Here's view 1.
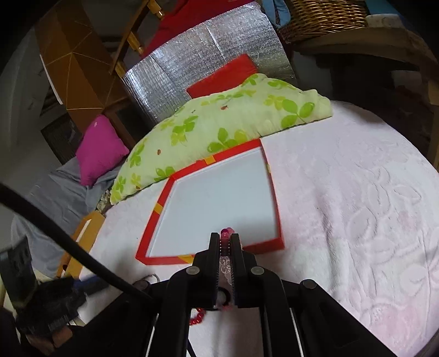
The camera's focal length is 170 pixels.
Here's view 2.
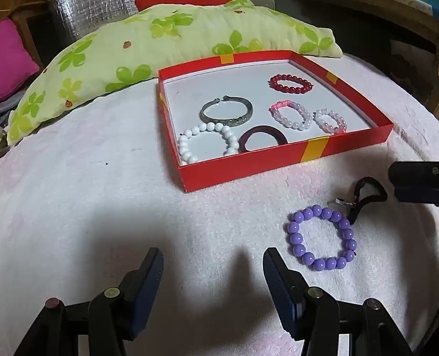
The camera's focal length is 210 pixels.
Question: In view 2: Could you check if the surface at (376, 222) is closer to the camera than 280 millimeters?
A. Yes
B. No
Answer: A. Yes

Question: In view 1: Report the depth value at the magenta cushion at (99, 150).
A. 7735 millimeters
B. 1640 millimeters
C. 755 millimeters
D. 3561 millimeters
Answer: C. 755 millimeters

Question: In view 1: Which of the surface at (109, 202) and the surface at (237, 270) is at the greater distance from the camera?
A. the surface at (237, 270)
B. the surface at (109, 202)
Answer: B. the surface at (109, 202)

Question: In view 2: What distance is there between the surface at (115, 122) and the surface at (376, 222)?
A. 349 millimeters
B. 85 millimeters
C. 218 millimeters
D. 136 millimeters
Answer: A. 349 millimeters

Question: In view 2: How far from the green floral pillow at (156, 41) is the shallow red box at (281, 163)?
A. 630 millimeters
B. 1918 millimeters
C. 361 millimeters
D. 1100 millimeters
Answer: C. 361 millimeters

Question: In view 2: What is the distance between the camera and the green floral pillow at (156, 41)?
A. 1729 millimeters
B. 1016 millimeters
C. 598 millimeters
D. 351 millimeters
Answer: D. 351 millimeters

